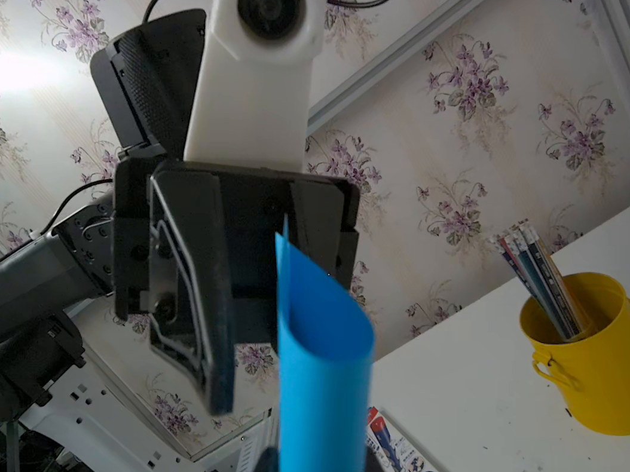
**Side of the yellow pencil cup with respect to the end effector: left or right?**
right

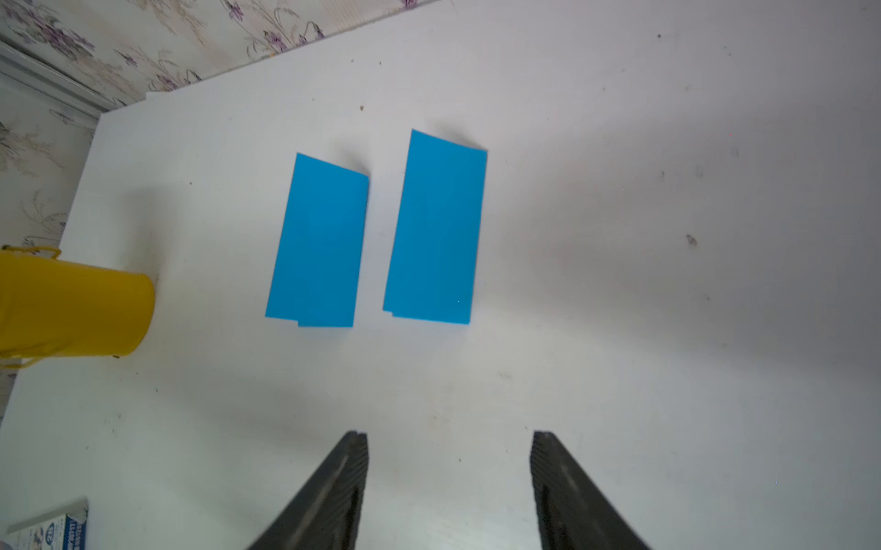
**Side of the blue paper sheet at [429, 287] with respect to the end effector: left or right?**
left

